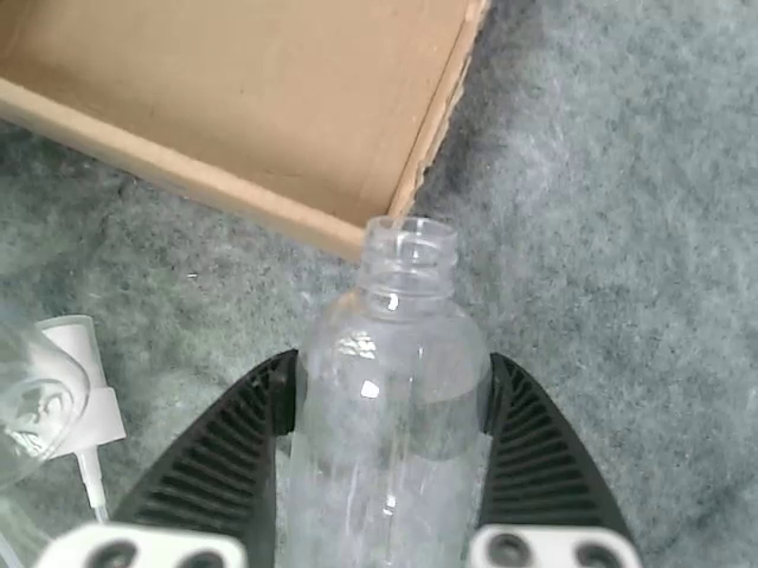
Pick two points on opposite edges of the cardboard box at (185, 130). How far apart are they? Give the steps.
Physical size ≈ 12.5 cm
Endpoints: (32, 130), (444, 130)
Apparent size = 444 - 32 = 412 px
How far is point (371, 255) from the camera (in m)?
0.117
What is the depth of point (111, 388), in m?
0.171
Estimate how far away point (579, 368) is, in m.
0.184
